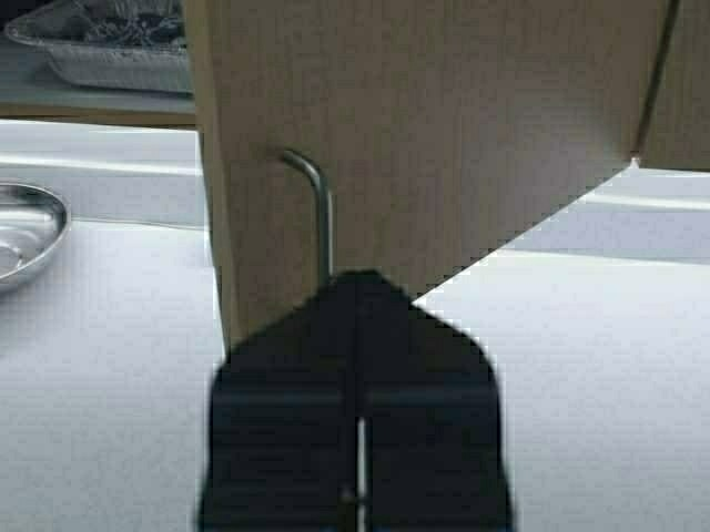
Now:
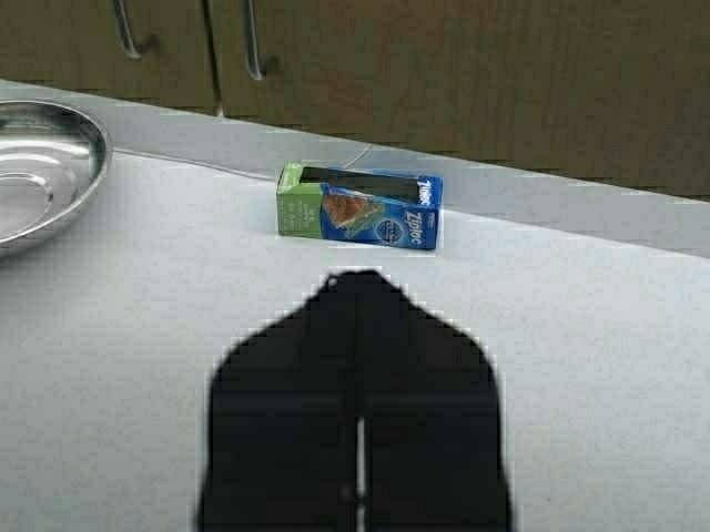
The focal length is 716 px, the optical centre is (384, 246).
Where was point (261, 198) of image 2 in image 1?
[195, 242]
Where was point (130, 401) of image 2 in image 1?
[105, 387]
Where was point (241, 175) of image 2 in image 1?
[177, 227]
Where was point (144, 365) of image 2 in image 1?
[114, 362]
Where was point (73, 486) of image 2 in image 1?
[67, 446]
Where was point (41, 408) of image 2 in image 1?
[33, 399]
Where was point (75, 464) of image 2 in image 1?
[67, 433]
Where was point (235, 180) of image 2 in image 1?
[172, 231]
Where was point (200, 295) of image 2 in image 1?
[153, 311]
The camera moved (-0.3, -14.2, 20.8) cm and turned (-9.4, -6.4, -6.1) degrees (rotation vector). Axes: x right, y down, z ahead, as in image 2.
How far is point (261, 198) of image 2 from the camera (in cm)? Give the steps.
Same point in image 1: (195, 242)
Lens distortion: small
Without the rotation = (195, 242) rotated by (9.4, 6.4, 6.1) degrees = (284, 109)
Shift in y = 109 − 198 = -89 px
Pixels from centre = 109 − 246 = -137 px
Depth = (focal length × move down − pixels from centre × move ahead) ÷ shift = (716 × (-14.2) − (-137) × 20.8) ÷ (-89) = (-10167.2 − (-2849.6)) ÷ (-89) = -7317.6 ÷ (-89) = 82.2 cm
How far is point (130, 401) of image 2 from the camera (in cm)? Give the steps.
Same point in image 1: (105, 387)
Lens distortion: small
Without the rotation = (105, 387) rotated by (9.4, 6.4, 6.1) degrees = (191, 240)
Shift in y = 240 − 401 = -161 px
Pixels from centre = 240 − 246 = -6 px
Depth = (focal length × move down − pixels from centre × move ahead) ÷ shift = (716 × (-14.2) − (-6) × 20.8) ÷ (-161) = (-10167.2 − (-124.8)) ÷ (-161) = -10042.4 ÷ (-161) = 62.4 cm
